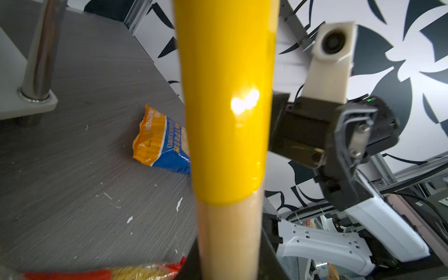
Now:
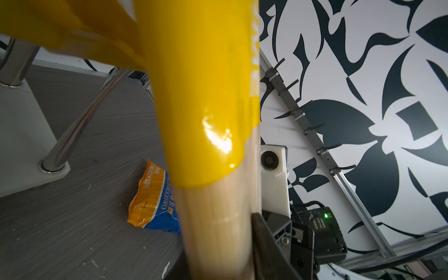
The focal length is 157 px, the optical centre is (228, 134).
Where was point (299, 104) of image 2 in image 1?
[308, 31]
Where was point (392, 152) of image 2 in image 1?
[408, 79]
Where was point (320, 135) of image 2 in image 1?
hidden
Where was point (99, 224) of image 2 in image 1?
[106, 162]
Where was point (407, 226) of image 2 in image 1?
[411, 153]
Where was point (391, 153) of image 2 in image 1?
[407, 79]
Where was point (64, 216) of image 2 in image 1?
[66, 153]
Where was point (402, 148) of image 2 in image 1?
[420, 73]
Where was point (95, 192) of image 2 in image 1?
[94, 133]
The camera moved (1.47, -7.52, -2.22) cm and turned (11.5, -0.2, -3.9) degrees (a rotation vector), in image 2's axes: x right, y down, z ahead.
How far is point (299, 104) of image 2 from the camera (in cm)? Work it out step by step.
Same point in image 1: (308, 31)
Lens distortion: small, but non-square pixels can throw off triangulation
Depth by eye ≈ 55.1 cm
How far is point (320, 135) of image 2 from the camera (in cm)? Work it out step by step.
Same point in image 1: hidden, so can't triangulate
Depth by eye ≈ 54.1 cm
